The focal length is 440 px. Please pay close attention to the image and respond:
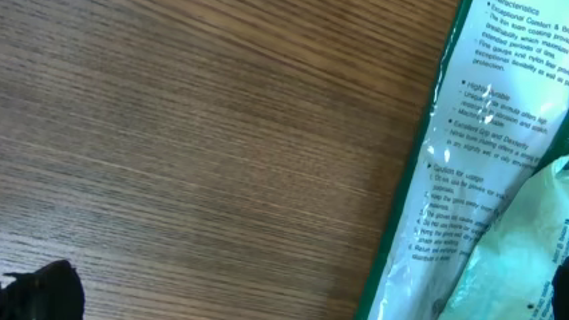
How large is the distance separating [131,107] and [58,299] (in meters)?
0.089

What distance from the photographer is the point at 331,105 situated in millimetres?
166

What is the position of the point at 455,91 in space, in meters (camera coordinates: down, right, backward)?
(-0.025, 0.064, -0.154)

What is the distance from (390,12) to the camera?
15.8 cm

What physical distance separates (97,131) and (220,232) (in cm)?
5.9

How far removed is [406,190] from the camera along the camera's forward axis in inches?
6.40

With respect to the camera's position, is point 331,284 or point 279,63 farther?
point 331,284

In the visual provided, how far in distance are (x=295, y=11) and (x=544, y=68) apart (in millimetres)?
96

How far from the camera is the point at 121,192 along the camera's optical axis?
0.555 ft

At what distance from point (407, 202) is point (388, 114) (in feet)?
0.115

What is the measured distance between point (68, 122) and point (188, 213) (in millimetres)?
53

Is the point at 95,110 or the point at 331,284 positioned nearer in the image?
the point at 95,110

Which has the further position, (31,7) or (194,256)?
(194,256)

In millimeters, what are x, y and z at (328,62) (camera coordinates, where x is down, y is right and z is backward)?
(-37, 17, -161)

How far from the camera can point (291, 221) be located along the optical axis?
6.98 inches

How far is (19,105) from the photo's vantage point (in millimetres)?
158

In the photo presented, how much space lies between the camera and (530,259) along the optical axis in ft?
0.471

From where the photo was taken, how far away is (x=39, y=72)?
15.6 cm

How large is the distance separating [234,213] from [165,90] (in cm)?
5.4

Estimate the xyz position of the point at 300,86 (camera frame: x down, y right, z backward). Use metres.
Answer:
(-0.028, 0.006, -0.163)

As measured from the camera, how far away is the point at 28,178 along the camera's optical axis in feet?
0.543
